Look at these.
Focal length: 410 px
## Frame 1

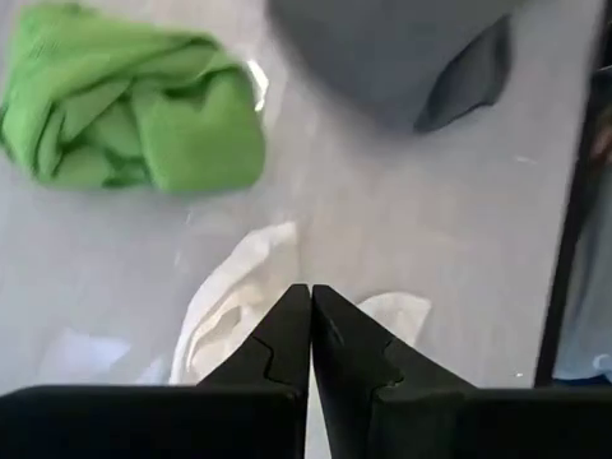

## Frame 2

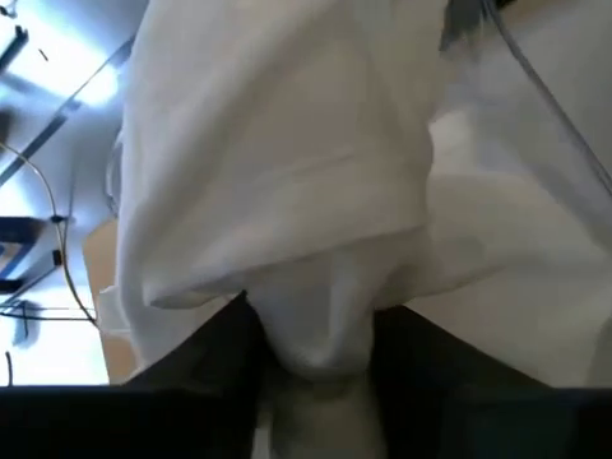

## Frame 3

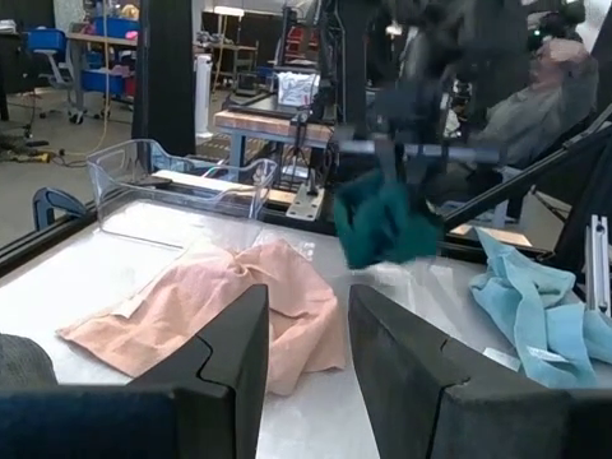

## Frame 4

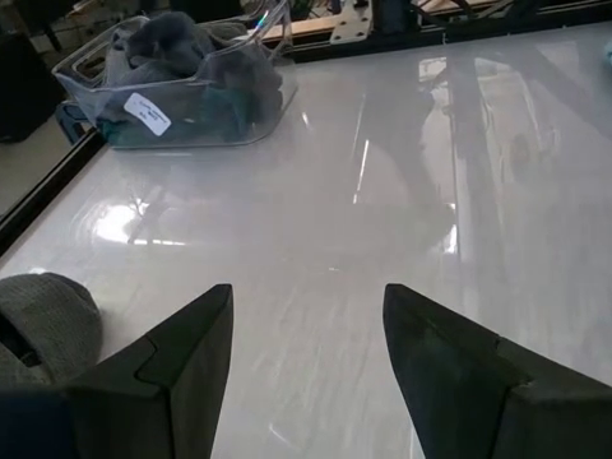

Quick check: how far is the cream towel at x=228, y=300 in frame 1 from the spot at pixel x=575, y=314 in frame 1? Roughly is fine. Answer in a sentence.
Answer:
The cream towel at x=228, y=300 in frame 1 and the spot at pixel x=575, y=314 in frame 1 are 29cm apart.
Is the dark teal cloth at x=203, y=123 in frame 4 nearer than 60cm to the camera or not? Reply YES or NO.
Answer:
YES
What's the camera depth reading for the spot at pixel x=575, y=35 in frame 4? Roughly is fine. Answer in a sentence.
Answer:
From the lens, the spot at pixel x=575, y=35 in frame 4 is about 47cm away.
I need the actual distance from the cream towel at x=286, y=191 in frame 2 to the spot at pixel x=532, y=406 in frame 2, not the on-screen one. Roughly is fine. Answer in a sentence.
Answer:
The segment joining the cream towel at x=286, y=191 in frame 2 and the spot at pixel x=532, y=406 in frame 2 has a length of 5cm.
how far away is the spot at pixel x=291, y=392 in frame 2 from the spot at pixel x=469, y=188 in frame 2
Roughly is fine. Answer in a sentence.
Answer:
As the crow flies, the spot at pixel x=469, y=188 in frame 2 to the spot at pixel x=291, y=392 in frame 2 is 15cm.
